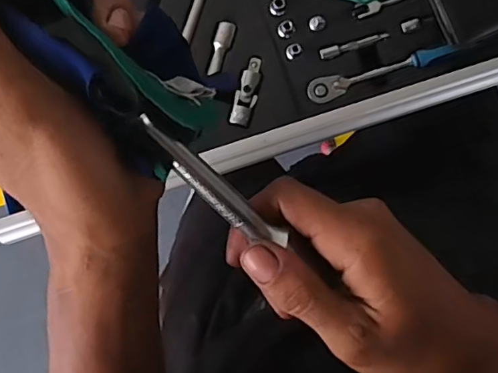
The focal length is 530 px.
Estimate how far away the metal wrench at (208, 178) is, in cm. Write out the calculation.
Edges: (139, 119), (287, 246)
Real span across the line of sight ≈ 9.3 cm
Span in the image = √((287 − 139)² + (246 − 119)²) = 195 px
Depth = focal length × real span / span in the image = 530 × 9.3 / 195 = 25.3 cm
